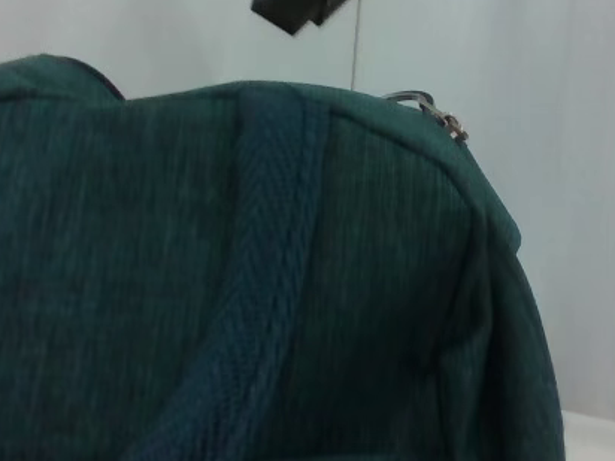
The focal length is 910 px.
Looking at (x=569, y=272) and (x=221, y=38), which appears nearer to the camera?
(x=221, y=38)

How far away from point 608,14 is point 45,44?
67.5 cm

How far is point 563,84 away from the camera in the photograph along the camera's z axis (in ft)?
3.05

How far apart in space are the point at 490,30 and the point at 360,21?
17.7cm

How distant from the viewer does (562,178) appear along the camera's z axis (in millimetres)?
947

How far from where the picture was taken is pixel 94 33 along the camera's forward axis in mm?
541

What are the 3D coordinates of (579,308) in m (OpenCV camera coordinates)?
(0.297, 0.085, 1.004)

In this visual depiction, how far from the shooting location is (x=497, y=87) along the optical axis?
2.782 feet

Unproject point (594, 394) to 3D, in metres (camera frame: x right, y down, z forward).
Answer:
(0.327, 0.187, 1.052)

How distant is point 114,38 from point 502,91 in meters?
0.43

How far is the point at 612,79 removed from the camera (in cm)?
100.6

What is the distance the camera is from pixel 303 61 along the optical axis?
2.185 feet

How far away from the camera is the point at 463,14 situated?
0.80 metres

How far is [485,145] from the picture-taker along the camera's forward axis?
842 mm

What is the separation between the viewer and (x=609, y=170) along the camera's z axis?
1019mm

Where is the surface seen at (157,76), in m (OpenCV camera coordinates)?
(-0.095, -0.098, 0.575)

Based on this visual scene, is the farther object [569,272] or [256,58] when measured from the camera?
[569,272]

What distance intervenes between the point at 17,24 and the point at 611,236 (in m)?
0.74

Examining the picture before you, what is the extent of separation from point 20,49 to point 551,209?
1.968 feet

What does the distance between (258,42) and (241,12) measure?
0.03 meters
